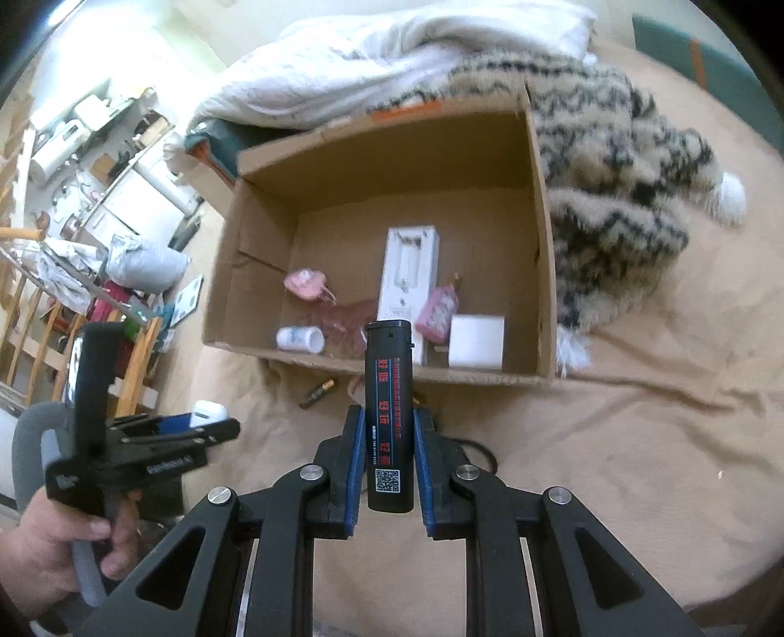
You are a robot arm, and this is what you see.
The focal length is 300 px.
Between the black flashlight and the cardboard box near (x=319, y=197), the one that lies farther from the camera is the cardboard box.
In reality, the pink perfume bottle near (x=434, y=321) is 0.024 metres wide.
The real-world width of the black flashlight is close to 0.017 metres.
